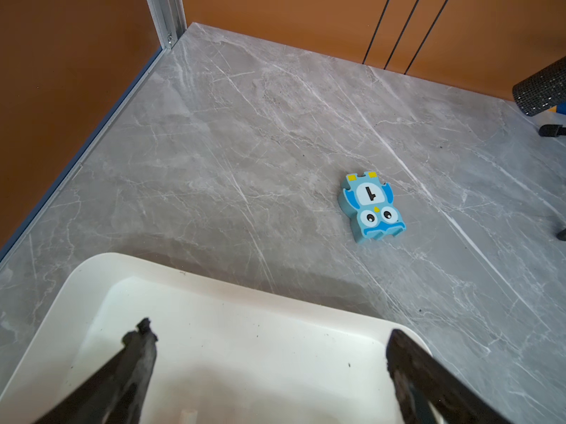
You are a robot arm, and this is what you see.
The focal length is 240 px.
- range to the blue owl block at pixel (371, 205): 9.8 in
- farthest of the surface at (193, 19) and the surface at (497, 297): the surface at (193, 19)
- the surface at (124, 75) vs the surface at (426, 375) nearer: the surface at (426, 375)
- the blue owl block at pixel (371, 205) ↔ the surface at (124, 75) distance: 15.4 in
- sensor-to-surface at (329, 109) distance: 13.0 in
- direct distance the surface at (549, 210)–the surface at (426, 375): 13.8 in
